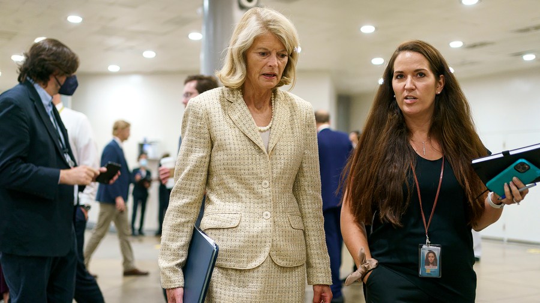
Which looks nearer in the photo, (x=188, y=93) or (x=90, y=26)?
(x=188, y=93)

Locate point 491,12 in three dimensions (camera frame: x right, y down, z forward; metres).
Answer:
(3.26, -2.05, 8.02)

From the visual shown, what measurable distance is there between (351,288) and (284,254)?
179 inches

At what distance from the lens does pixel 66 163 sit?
2.84 metres

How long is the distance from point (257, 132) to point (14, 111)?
1336 mm

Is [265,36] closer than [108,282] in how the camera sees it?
Yes

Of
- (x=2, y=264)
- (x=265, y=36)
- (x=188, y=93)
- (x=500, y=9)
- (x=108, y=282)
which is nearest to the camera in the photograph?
(x=265, y=36)

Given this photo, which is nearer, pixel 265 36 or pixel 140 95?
pixel 265 36

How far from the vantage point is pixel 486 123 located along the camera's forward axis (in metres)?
12.8

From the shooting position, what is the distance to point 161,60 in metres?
12.0

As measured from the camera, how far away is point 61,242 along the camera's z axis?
2.73 m

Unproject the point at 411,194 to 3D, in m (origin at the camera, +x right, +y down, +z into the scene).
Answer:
(0.52, 0.16, 1.99)

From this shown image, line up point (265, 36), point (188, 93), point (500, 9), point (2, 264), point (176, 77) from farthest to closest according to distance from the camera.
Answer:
point (176, 77), point (500, 9), point (188, 93), point (2, 264), point (265, 36)

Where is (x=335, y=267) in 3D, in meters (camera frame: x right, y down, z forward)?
(0.61, 1.09, 5.09)

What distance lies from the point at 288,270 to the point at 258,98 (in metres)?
0.65

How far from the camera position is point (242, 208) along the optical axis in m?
1.88

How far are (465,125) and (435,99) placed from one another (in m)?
0.15

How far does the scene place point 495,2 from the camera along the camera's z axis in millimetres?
7551

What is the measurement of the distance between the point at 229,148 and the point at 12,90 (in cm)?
137

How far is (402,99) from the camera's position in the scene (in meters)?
2.11

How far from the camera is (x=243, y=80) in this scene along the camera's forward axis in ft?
6.61

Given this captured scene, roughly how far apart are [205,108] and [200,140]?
12 cm

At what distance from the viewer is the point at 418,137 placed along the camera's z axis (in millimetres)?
2146
